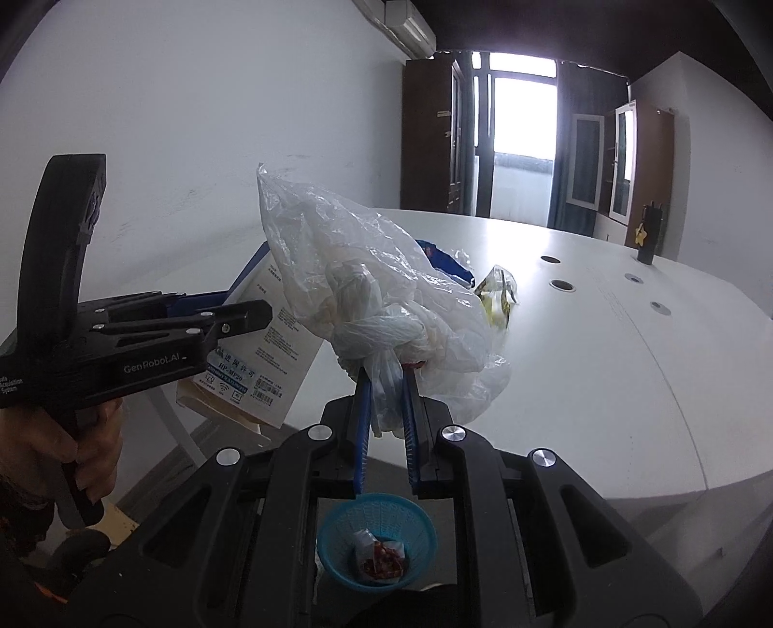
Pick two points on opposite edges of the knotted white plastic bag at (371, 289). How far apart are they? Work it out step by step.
True span ≈ 6.7 cm
Edge pixels: (311, 331), (424, 254)
Apparent span = √((424 − 311)² + (331 − 254)²) = 137 px
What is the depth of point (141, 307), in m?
0.143
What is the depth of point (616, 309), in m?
0.464
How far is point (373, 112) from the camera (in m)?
1.769
